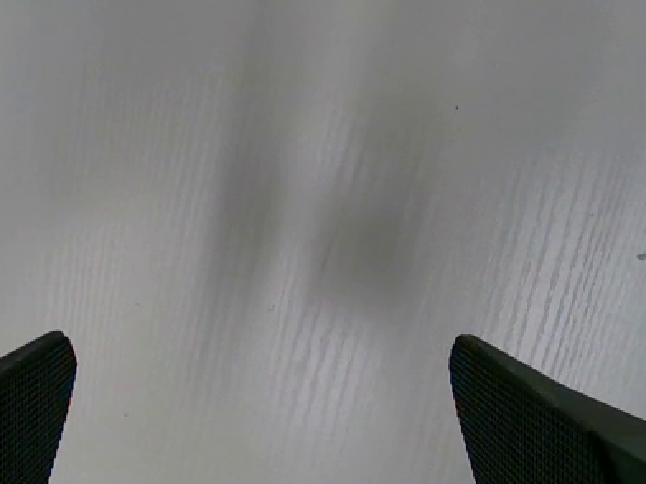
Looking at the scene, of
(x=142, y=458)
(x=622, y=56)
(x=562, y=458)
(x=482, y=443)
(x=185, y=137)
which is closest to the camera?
(x=562, y=458)

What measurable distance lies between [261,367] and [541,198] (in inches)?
4.90

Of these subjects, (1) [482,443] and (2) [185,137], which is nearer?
(1) [482,443]

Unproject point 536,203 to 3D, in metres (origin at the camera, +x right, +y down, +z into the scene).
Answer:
(0.076, -0.014, 0.240)

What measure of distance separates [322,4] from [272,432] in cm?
16.8

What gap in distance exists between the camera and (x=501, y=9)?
233 mm

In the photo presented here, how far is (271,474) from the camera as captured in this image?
265 millimetres

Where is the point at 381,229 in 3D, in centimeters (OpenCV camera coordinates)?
(2.2, -0.4, 24.7)

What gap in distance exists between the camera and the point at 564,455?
0.09 m

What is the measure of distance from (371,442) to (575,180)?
126 mm

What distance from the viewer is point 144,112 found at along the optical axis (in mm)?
251

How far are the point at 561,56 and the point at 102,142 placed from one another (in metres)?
0.17

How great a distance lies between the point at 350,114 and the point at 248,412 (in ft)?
0.41

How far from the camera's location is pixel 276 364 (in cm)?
25.9

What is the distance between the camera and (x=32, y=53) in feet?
0.83

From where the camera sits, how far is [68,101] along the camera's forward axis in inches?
10.01

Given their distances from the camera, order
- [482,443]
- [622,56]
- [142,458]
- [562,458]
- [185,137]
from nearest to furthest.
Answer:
1. [562,458]
2. [482,443]
3. [622,56]
4. [185,137]
5. [142,458]

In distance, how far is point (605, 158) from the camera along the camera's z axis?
9.26 inches

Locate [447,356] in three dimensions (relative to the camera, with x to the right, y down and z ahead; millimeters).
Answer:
(47, 44, 250)

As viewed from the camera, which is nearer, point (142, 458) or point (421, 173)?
point (421, 173)

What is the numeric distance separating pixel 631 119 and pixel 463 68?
60 mm

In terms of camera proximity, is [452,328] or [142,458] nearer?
[452,328]

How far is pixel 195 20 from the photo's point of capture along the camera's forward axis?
0.24 meters
